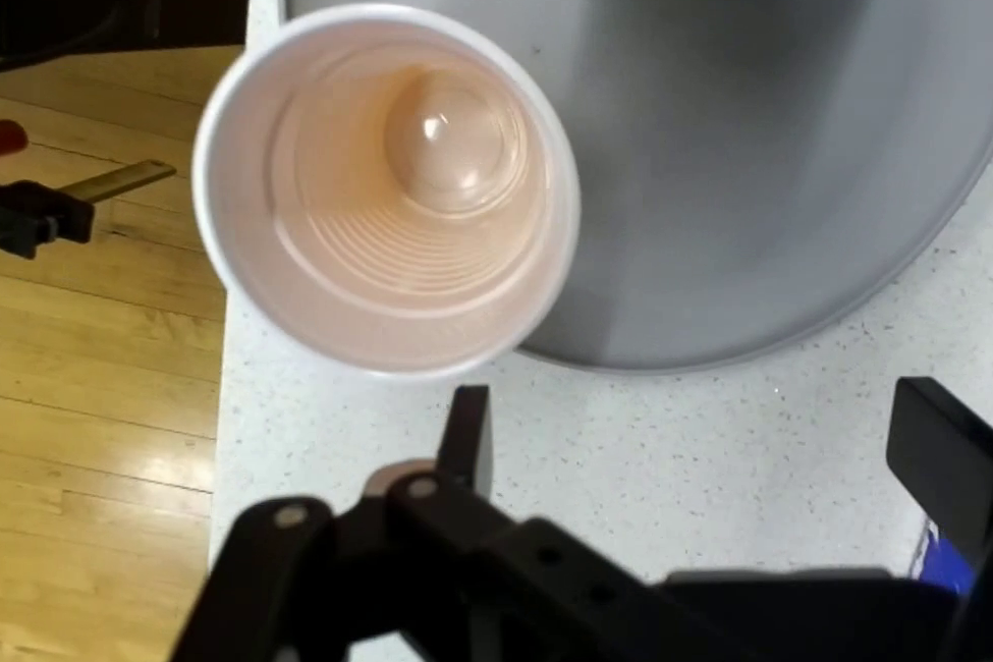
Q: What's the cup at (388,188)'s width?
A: 3.7 inches
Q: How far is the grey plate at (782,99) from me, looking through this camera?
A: 11.1 inches
